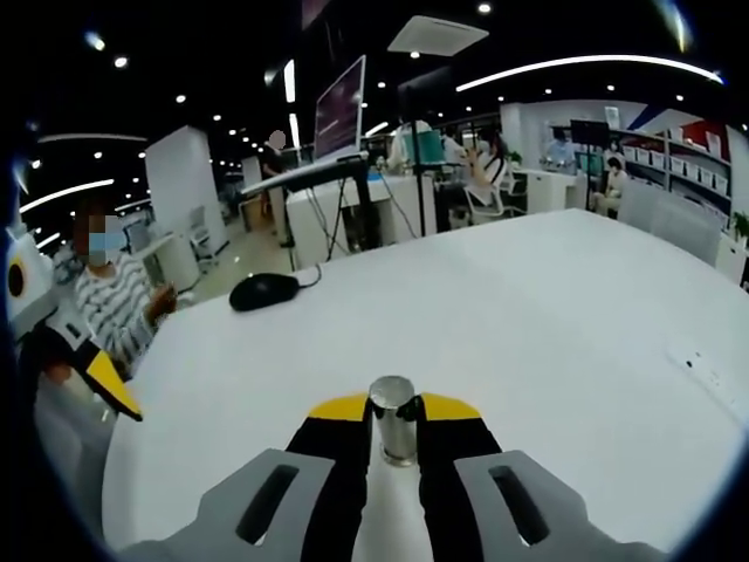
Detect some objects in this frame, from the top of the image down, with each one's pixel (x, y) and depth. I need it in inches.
- computer monitor: [338, 112], 19.3 in
- white office chair: [508, 185], 118.6 in
- white desk: [547, 191], 99.5 in
- white desk: [396, 203], 66.2 in
- white office chair: [483, 203], 77.9 in
- white office chair: [198, 233], 110.0 in
- black computer mouse: [255, 292], 12.0 in

